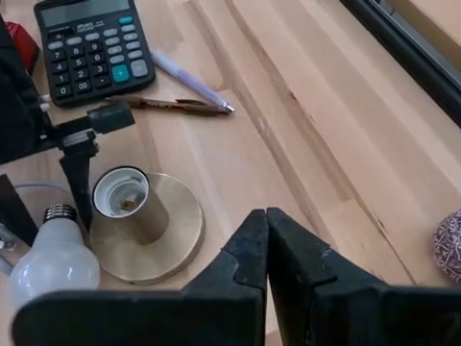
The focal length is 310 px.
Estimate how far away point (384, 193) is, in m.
0.29
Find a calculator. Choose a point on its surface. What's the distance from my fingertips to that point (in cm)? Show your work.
Where the fingertips would meet: pixel (269, 226), depth ≈ 10.9 cm
Calculator: pixel (99, 63), depth ≈ 36.1 cm
Forward = object depth - fingertip depth = 36.1 - 10.9 = 25.2 cm
Right of the fingertips ≈ -17.2 cm
Down from the fingertips ≈ -14.5 cm
Total distance = √(forward² + right² + down²) = √(25.2² + (-17.2)² + (-14.5)²) = 33.8 cm
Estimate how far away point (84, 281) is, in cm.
23.0
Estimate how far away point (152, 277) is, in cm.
25.0
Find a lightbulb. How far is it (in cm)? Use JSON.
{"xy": [59, 267], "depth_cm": 22.3}
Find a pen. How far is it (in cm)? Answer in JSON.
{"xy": [165, 63], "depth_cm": 37.2}
